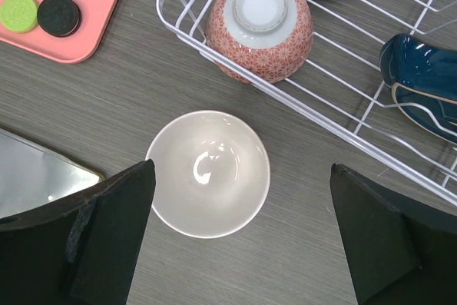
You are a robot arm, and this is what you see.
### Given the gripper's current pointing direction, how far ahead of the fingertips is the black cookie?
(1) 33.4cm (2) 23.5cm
2

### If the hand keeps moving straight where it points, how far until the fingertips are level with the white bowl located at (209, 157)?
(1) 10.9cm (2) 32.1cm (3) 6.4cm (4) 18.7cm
1

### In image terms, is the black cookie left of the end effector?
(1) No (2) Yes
2

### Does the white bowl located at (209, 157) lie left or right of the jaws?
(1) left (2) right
1

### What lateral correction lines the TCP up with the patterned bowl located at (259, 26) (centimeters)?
Right by 1.4cm

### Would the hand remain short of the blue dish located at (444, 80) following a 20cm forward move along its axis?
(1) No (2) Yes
1

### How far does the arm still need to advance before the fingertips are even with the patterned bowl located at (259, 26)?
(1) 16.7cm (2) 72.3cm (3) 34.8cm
1

